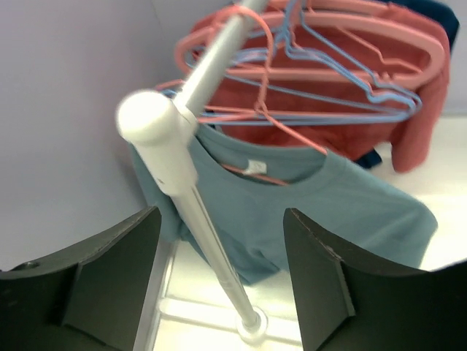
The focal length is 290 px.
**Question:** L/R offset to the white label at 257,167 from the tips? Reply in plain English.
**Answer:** It comes to 1.5 inches to the right.

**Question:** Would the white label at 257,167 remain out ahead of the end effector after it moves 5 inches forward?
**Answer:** yes

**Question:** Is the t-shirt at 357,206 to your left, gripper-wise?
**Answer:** no

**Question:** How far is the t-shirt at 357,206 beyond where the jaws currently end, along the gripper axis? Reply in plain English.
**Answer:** Approx. 4.6 inches.

